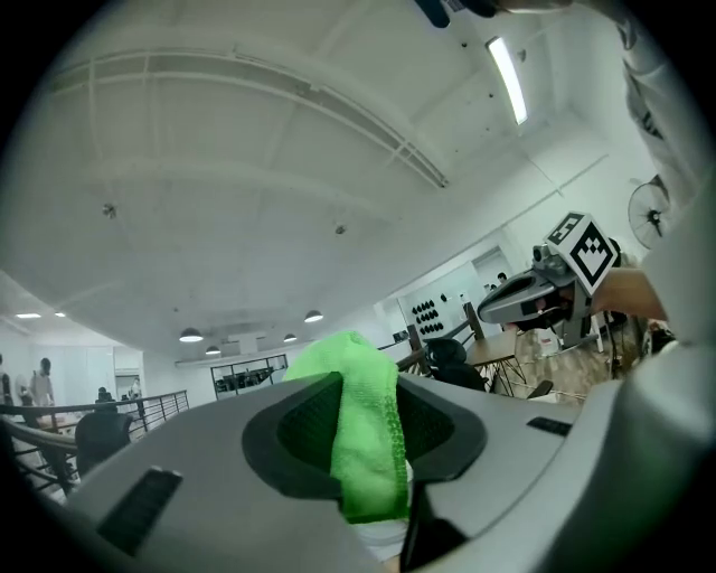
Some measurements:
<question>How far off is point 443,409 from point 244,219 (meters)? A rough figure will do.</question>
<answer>Approx. 3.2 m</answer>
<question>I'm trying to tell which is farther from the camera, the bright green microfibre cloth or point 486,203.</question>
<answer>Point 486,203</answer>
